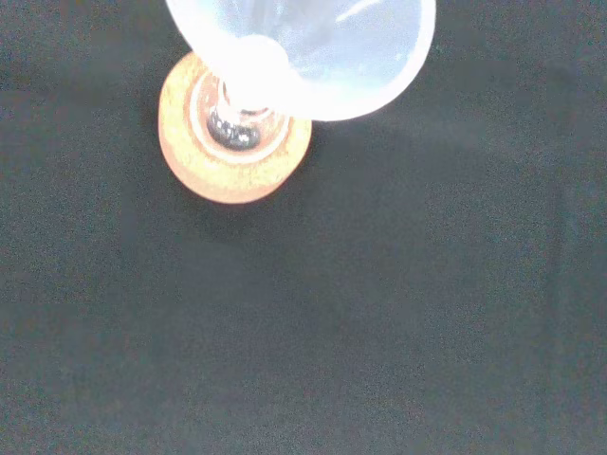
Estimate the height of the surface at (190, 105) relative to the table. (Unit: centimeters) 3.5 cm
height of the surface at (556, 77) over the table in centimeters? 0.0 cm
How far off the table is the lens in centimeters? 31.5 cm
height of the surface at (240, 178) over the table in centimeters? 2.9 cm
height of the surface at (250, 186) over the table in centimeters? 2.7 cm
